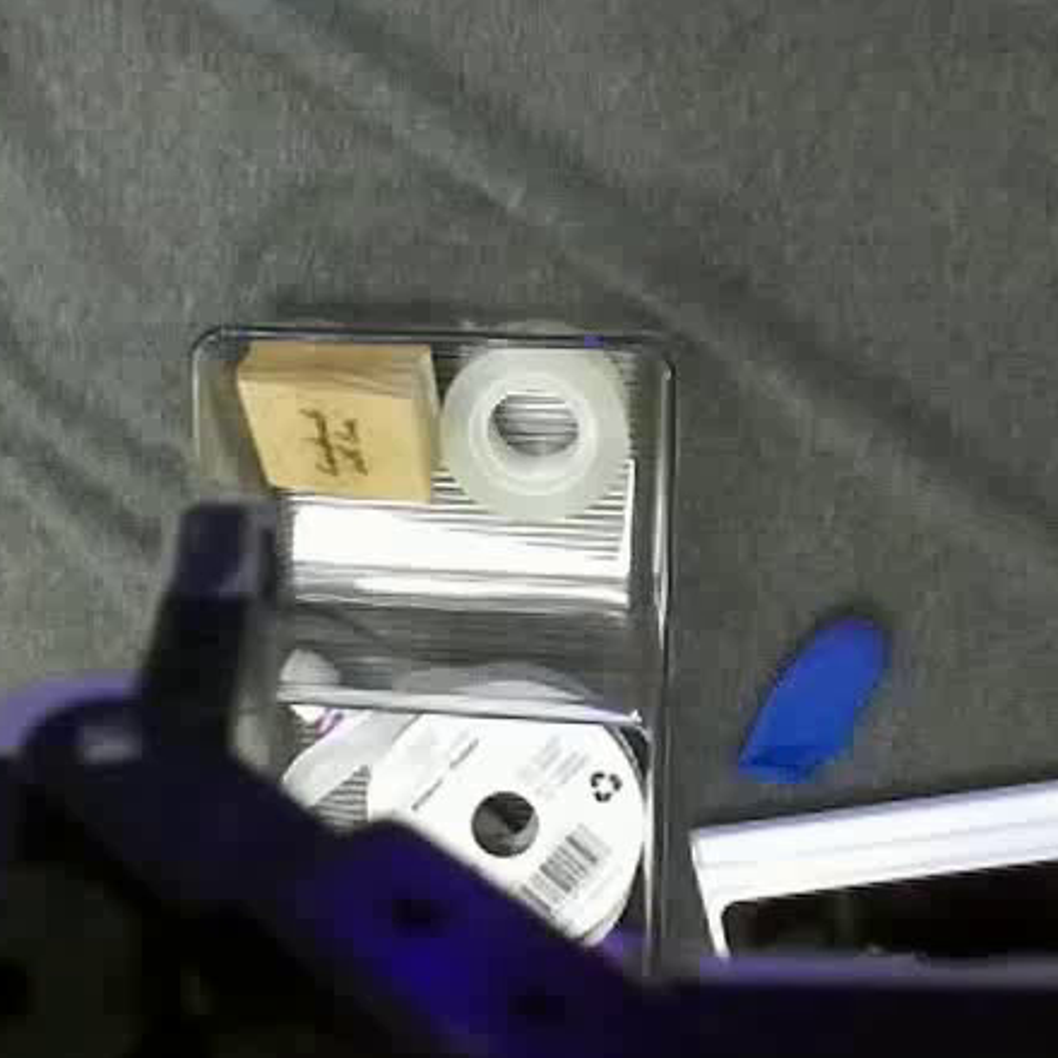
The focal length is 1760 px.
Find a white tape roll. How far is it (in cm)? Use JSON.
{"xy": [532, 484], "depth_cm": 51.1}
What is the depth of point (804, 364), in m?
0.503
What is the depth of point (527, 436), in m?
0.511
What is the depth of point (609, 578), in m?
0.527
